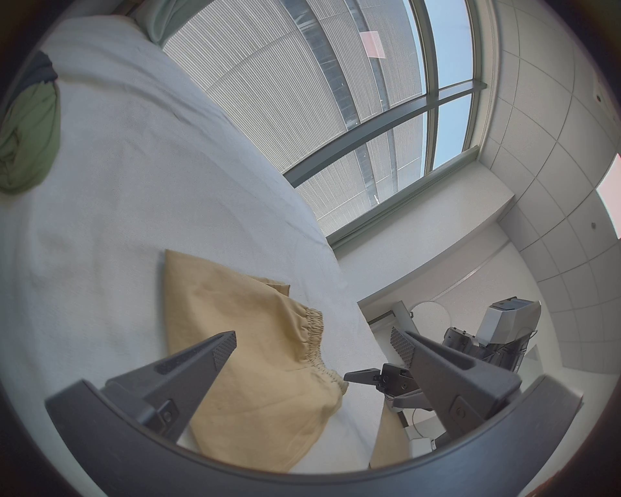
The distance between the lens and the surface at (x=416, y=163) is 171.2 centimeters.
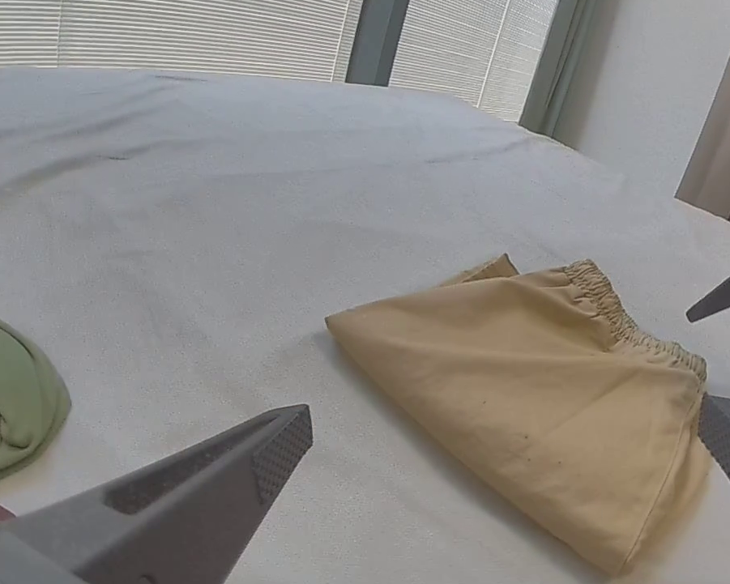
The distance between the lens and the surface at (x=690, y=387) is 26.1 centimeters.
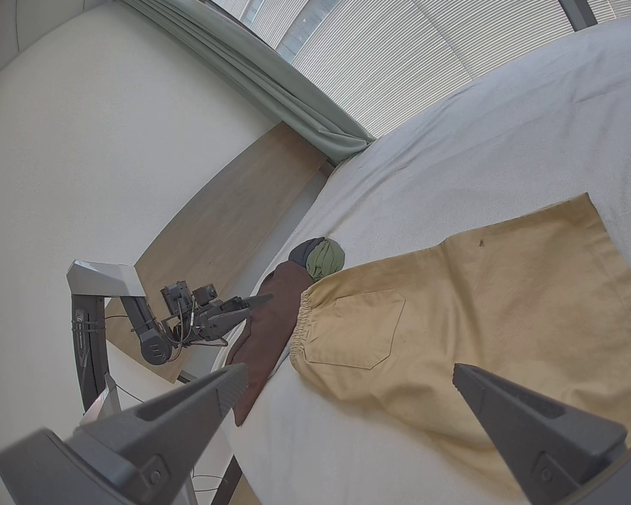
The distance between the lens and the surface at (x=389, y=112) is 109.2 centimeters.
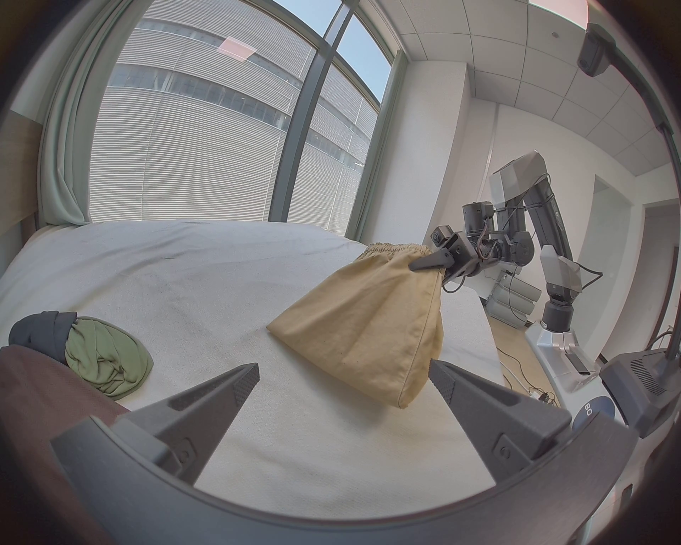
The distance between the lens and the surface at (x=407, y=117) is 163.8 centimeters.
